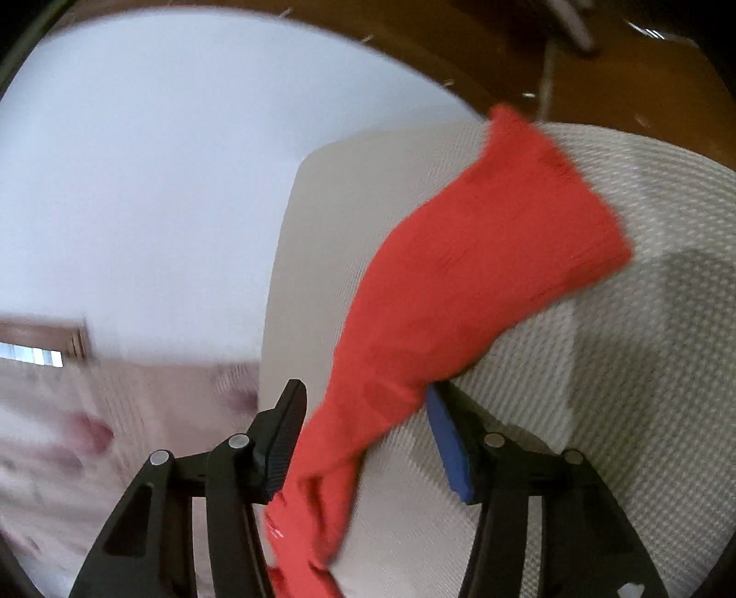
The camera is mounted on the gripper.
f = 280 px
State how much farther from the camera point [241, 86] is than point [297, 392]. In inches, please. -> 5.4
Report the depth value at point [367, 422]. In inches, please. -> 5.7
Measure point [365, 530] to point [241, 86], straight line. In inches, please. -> 18.6
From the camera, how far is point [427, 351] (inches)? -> 4.4
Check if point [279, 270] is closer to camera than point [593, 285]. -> No.
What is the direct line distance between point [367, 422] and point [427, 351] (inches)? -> 2.3
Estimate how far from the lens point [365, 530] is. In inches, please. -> 6.3
